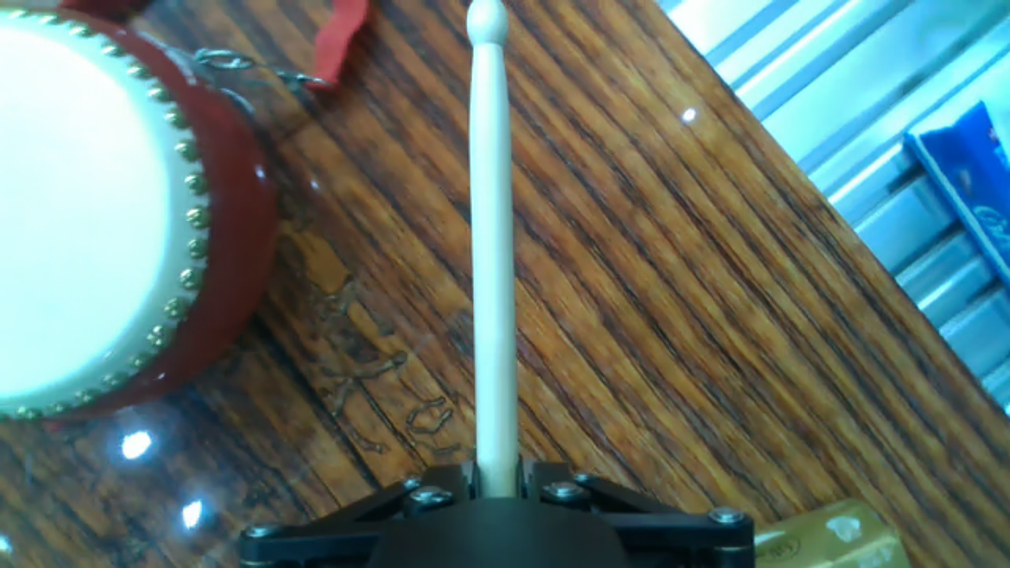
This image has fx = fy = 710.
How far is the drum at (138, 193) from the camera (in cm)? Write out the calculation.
True size ≈ 15.7 cm
Edges: (138, 35), (138, 401)
Size in pixels = 401 - 35 = 366 px
Depth = focal length × true size / size in pixels = 710 × 15.7 / 366 = 30.5 cm
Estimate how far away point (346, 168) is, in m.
0.39
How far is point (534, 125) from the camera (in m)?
0.40
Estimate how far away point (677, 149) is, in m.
0.40
